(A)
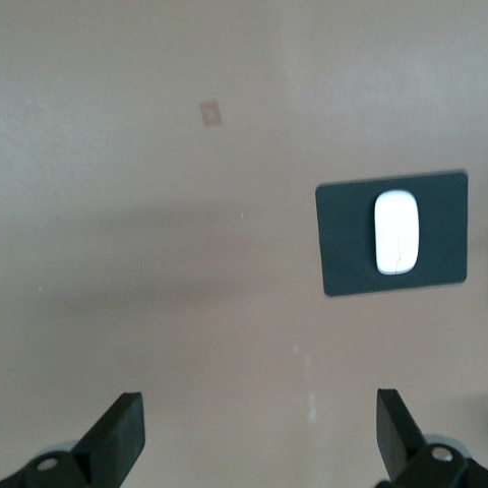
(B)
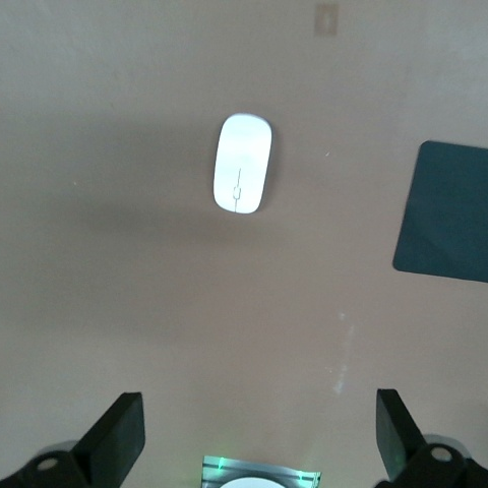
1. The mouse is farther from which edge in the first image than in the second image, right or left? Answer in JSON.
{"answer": "left"}
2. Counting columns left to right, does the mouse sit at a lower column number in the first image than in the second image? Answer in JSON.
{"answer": "no"}
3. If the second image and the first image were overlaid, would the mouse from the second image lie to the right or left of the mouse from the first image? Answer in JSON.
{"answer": "left"}
